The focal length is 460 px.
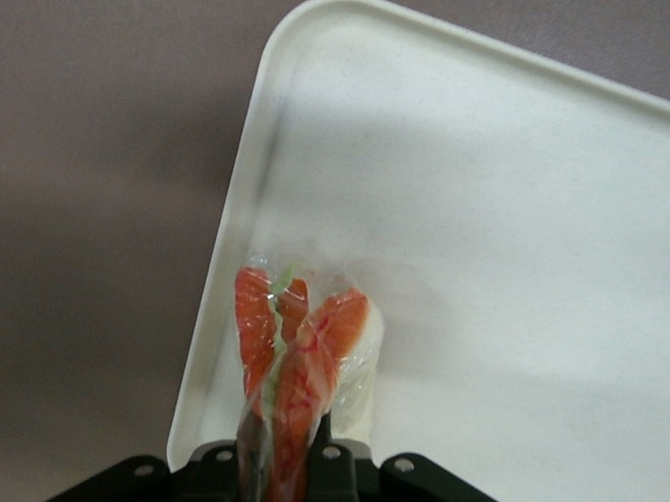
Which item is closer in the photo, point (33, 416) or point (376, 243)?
point (376, 243)

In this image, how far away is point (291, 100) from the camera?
196 mm

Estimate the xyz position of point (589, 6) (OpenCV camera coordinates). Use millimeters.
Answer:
(97, -93, 169)

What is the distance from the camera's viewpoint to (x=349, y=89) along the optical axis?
0.19 meters

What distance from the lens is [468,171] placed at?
0.19 meters

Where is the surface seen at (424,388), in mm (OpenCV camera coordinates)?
(45, 69, 226)

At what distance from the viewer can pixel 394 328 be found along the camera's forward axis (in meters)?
0.22

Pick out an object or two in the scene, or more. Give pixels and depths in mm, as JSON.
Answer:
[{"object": "tray", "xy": [535, 198], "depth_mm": 191}, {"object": "sandwich", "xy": [303, 337], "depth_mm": 158}]

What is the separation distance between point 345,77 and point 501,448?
0.20m

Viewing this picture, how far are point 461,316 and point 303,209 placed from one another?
0.09 meters

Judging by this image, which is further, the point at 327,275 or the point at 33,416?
the point at 33,416

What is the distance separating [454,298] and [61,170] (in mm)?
200

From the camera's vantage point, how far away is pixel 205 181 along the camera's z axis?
21.6 cm

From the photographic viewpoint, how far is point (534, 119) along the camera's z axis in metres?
0.18

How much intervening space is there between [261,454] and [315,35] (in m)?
0.16

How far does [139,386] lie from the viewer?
258 mm

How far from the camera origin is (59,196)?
23.1cm

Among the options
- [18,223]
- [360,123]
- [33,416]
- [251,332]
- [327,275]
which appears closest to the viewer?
[251,332]
